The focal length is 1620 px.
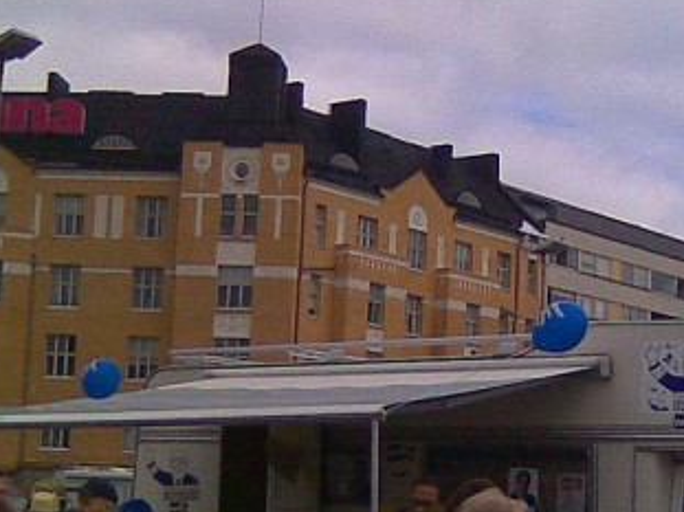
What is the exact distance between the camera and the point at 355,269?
204 feet

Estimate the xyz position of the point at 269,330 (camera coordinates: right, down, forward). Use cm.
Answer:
(-264, 274, 5943)

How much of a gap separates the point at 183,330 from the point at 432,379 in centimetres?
4926

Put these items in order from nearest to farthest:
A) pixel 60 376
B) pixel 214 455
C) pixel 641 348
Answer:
pixel 641 348 → pixel 214 455 → pixel 60 376

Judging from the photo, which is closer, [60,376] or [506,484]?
[506,484]

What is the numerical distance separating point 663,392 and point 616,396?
328 millimetres

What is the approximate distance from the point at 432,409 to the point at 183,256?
5026 cm

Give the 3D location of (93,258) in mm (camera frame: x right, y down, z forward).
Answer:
(-9356, 104, 62052)

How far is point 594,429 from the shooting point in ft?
35.1

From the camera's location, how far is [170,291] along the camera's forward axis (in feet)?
200

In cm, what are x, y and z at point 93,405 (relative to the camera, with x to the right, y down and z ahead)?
(-169, 102, 1114)

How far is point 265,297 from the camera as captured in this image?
59.8m

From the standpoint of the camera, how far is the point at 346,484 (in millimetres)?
11895

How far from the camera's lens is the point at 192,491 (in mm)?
12712

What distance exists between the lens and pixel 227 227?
199 feet

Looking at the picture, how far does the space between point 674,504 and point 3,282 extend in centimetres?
5416

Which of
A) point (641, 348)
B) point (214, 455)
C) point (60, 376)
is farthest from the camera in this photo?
point (60, 376)

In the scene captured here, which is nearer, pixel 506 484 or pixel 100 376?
pixel 506 484

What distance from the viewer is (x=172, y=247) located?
61.3 meters

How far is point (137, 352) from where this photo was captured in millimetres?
61611

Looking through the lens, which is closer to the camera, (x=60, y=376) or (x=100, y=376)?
(x=100, y=376)

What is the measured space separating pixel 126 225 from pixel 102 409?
5163cm

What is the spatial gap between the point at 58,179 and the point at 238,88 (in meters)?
7.64
